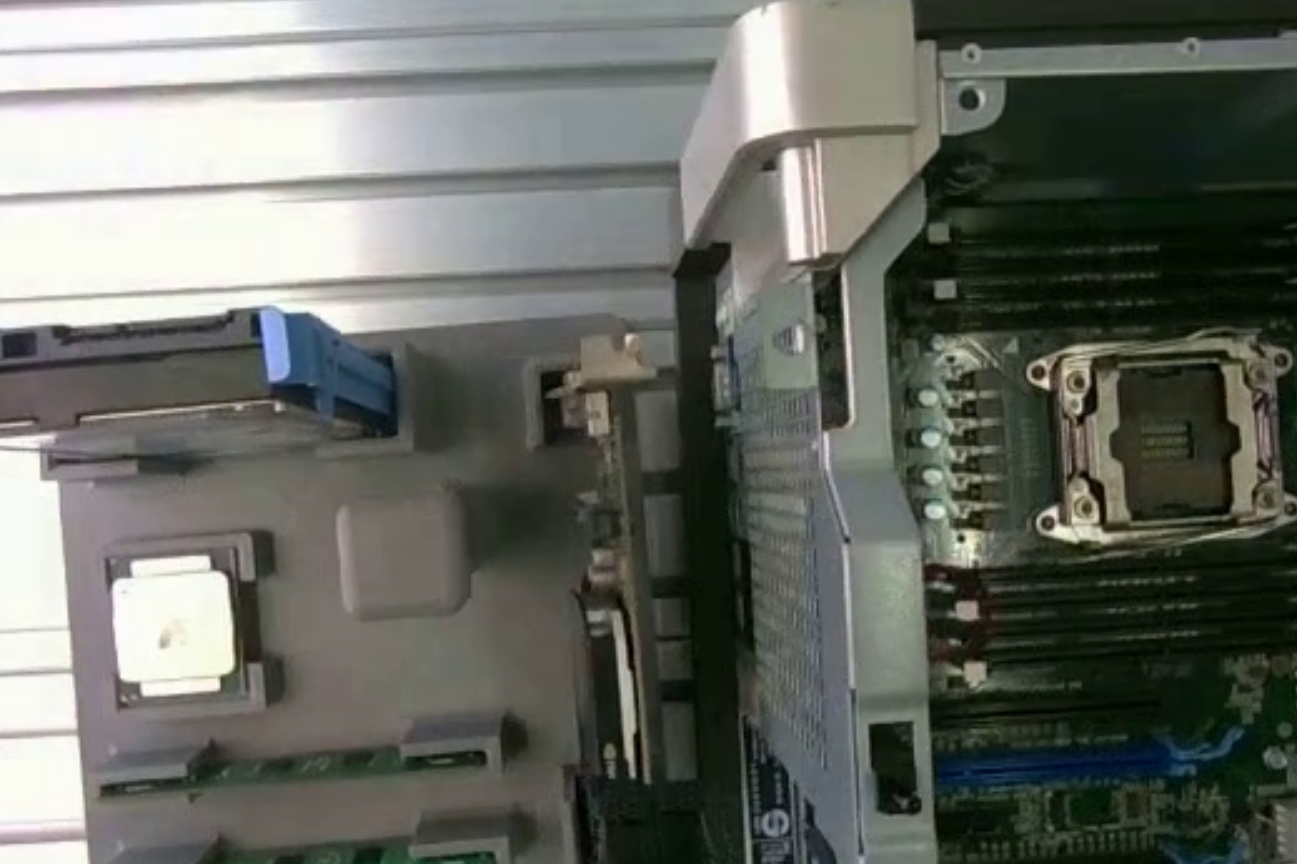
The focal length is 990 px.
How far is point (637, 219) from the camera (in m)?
0.382
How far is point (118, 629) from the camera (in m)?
0.353
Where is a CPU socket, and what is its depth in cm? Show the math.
Location: (1165, 424)
Opposite edges: (1059, 447), (1274, 432)
Size in pixels = sqrt((1274 - 1059)^2 + (447 - 432)^2) = 216 px
True size ≈ 8.2 cm
Distance from the camera = focal length * true size / size in pixels = 990 * 8.2 / 216 = 37.6 cm
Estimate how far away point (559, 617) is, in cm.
36.9
